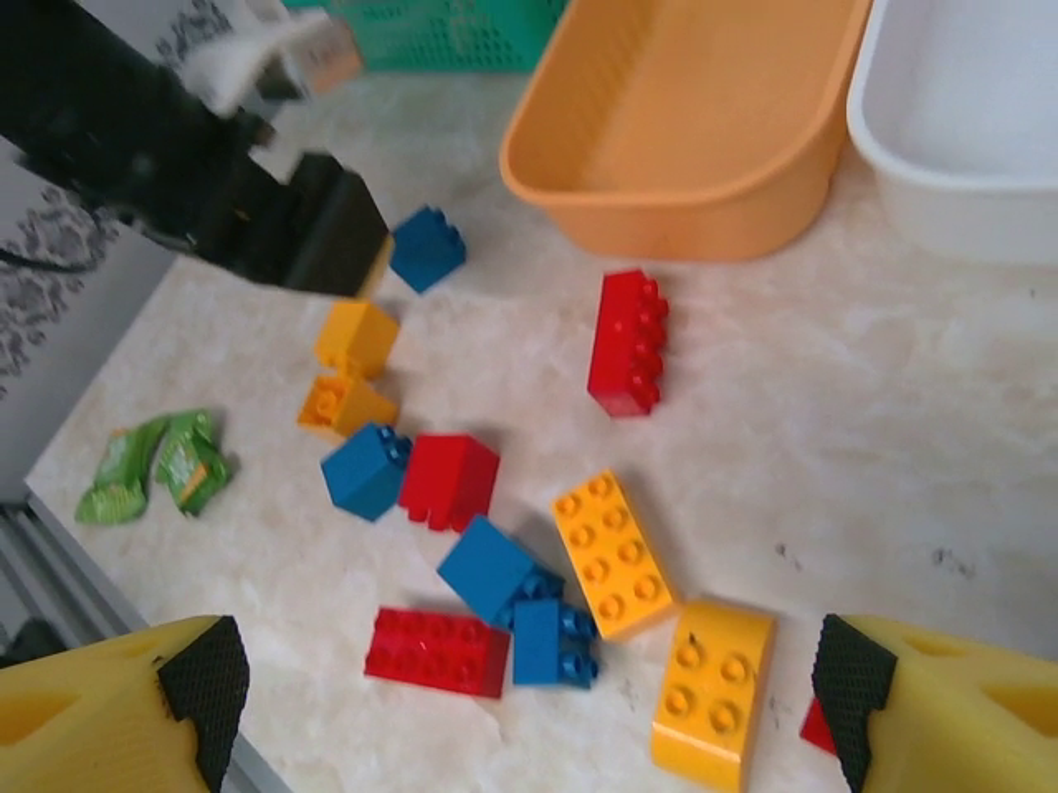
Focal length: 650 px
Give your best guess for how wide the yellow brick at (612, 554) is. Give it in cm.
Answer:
3.2 cm.
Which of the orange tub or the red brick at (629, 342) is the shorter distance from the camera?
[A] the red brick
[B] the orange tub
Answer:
[A] the red brick
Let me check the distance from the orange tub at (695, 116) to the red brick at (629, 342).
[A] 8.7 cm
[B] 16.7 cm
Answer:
[B] 16.7 cm
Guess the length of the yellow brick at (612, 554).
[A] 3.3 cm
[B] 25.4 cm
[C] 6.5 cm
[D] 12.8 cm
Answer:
[C] 6.5 cm
